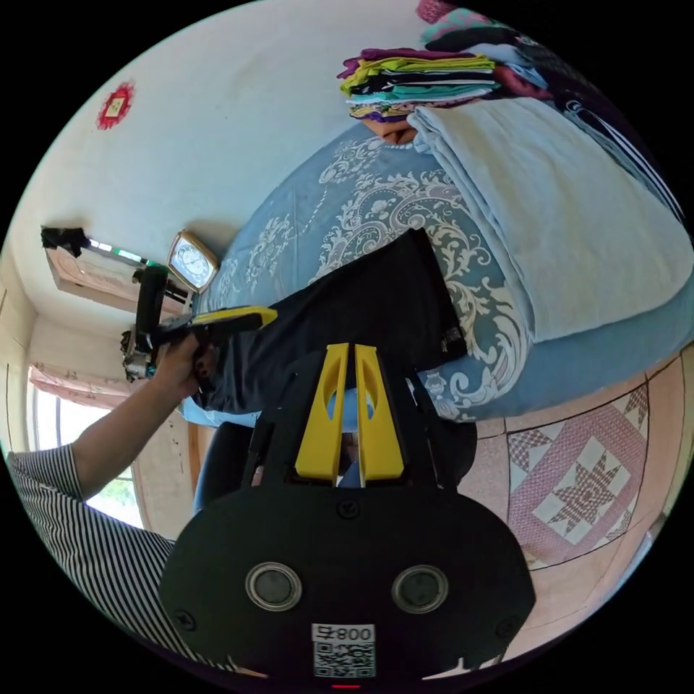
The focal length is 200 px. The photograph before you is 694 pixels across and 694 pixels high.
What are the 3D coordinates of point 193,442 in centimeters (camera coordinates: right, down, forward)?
(-303.7, 176.1, 302.7)

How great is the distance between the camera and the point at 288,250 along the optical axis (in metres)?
0.633

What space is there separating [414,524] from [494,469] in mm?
1114

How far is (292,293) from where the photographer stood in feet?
1.788

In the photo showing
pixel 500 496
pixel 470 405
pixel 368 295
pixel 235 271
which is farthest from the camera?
pixel 235 271

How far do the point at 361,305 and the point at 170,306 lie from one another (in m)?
3.009

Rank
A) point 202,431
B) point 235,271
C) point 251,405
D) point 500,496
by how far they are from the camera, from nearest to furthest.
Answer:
point 251,405
point 500,496
point 235,271
point 202,431

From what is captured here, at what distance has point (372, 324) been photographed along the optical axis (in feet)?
1.151

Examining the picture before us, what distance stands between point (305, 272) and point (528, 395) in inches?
22.05

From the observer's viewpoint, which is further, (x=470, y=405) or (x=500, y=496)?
(x=500, y=496)

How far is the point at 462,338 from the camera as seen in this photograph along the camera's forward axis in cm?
25.4

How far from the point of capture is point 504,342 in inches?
8.70

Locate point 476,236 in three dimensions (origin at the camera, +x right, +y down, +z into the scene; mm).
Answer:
(211, -192, 267)

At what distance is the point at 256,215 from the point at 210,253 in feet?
1.690

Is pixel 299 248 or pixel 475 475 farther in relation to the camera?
pixel 475 475

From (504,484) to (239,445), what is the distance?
1210mm

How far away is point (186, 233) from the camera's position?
3.455ft

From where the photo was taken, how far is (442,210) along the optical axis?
0.310 meters

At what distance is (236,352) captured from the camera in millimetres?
668

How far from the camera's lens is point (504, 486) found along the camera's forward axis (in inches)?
26.96

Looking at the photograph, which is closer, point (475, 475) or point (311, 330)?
point (311, 330)

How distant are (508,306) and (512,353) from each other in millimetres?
66

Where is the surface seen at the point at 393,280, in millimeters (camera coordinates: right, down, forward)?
(79, -128, 344)
